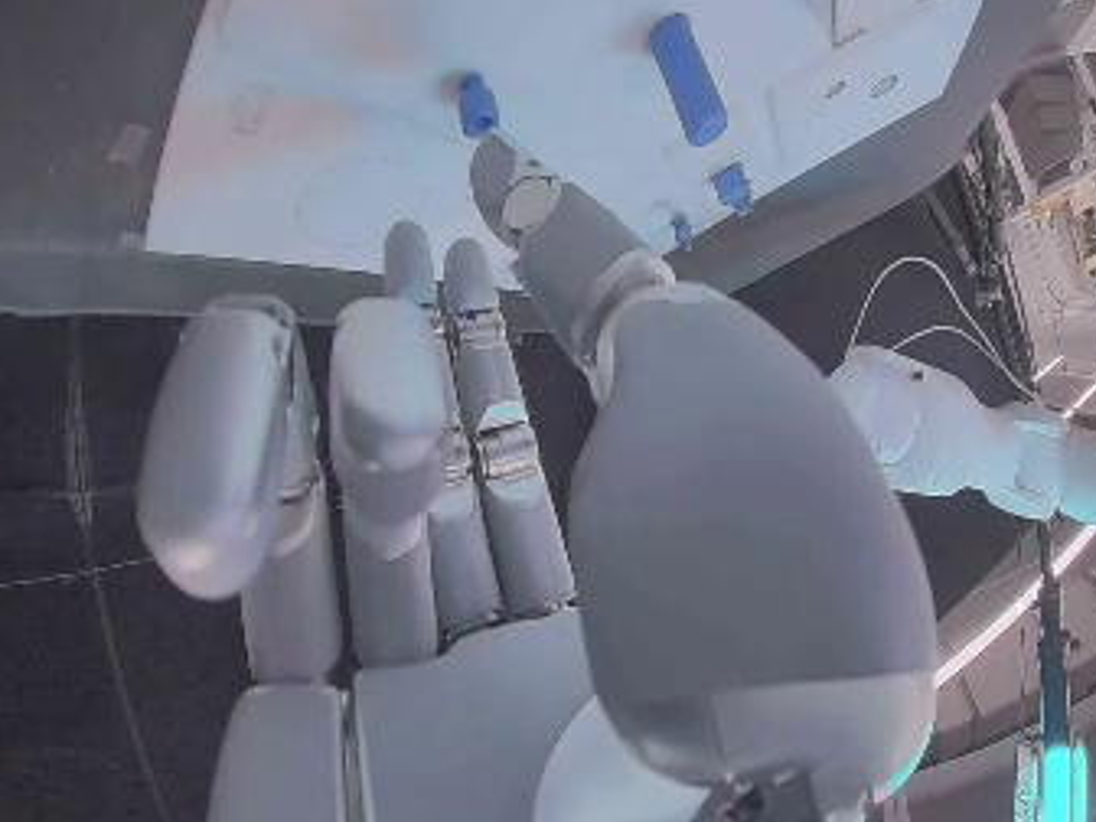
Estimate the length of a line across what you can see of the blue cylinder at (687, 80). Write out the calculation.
Real size ≈ 4.2 cm
Edges: (664, 21), (713, 142)
Apparent size = √((713 − 664)² + (142 − 21)²) = 131 px
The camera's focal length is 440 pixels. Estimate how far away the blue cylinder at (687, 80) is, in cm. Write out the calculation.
Distance = focal length × real size / apparent size = 440 × 4.2 / 131 = 14.1 cm
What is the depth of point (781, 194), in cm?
38.7
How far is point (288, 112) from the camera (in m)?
0.129
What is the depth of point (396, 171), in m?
0.181
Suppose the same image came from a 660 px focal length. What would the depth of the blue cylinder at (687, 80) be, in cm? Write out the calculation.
Distance = focal length × real size / apparent size = 660 × 4.2 / 131 = 21.2 cm
